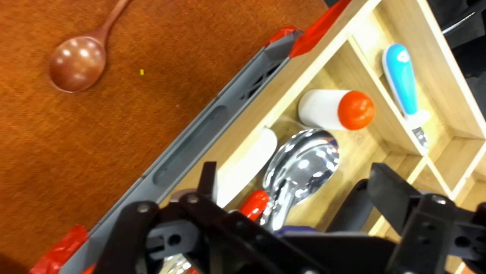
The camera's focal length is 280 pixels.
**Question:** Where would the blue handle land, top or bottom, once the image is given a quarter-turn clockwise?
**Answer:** bottom

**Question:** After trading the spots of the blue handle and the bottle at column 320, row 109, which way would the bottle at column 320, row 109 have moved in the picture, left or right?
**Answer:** right

